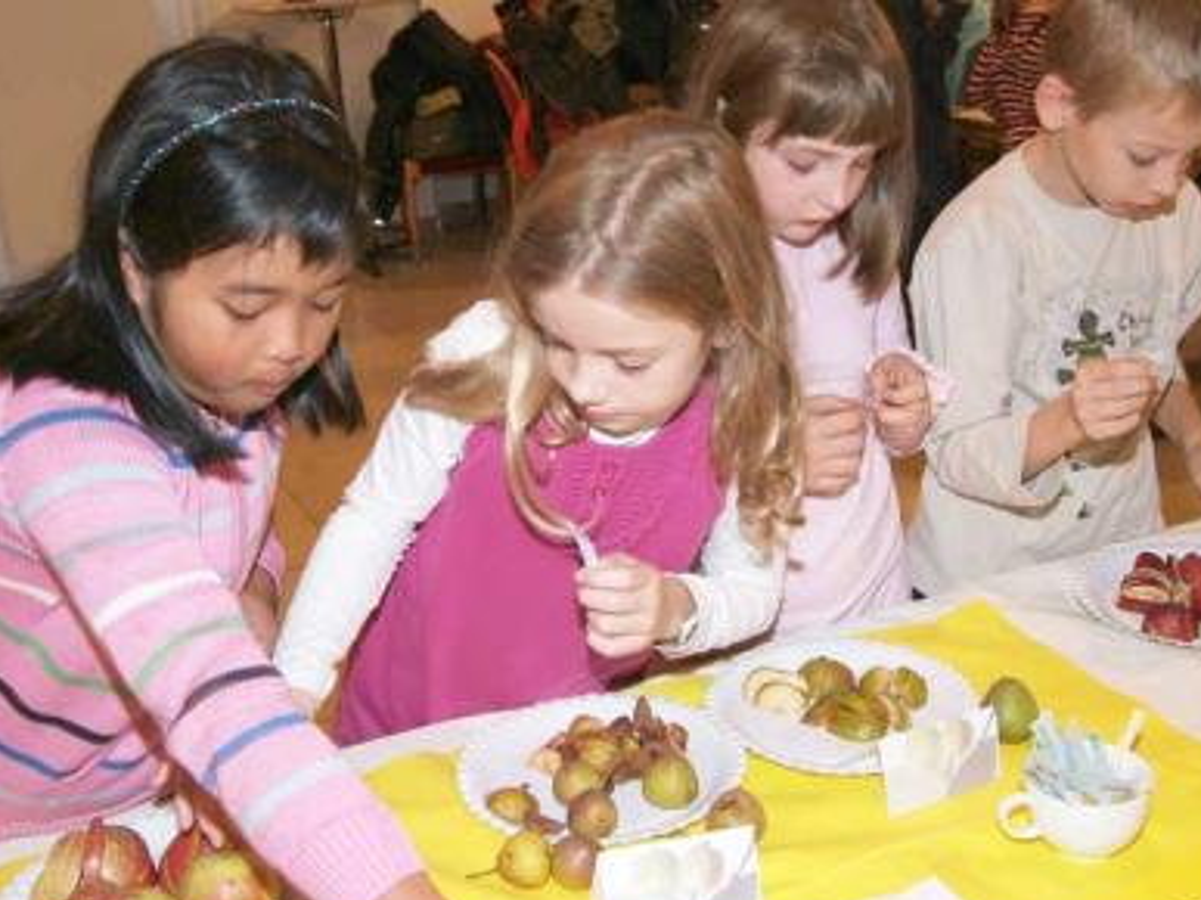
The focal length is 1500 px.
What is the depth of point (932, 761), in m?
1.44
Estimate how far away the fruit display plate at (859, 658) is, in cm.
159.9
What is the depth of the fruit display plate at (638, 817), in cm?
150.7
